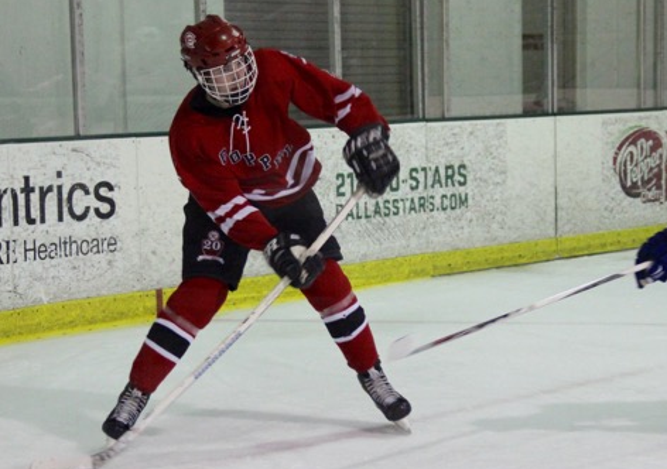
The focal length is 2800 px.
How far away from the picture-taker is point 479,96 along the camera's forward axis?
15453mm

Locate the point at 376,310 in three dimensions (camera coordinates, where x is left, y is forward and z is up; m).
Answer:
(-0.18, 11.72, -0.32)

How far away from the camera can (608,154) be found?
1553 centimetres

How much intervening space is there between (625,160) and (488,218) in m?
1.54

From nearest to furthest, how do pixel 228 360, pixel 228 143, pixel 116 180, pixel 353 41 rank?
1. pixel 228 143
2. pixel 228 360
3. pixel 116 180
4. pixel 353 41

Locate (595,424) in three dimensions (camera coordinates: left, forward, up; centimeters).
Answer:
(-68, 725, -49)

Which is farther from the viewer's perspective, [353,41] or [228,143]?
[353,41]

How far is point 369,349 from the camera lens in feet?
23.5

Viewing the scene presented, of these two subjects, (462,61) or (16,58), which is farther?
(462,61)

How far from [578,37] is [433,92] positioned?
2341mm

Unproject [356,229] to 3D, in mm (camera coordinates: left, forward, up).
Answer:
(-110, 13234, 23)

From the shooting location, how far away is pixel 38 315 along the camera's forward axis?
10.8m

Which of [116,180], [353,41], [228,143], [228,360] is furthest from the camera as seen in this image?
[353,41]

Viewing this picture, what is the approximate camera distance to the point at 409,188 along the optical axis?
1375cm

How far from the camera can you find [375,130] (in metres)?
6.81

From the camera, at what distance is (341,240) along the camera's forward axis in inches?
513

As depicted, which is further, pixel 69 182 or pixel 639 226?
pixel 639 226

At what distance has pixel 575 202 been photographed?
50.1ft

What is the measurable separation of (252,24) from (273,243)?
784cm

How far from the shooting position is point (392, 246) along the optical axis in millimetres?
13569

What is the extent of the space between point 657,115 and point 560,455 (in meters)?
9.68

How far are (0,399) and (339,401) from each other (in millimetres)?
1105

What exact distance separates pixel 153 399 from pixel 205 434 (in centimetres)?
110
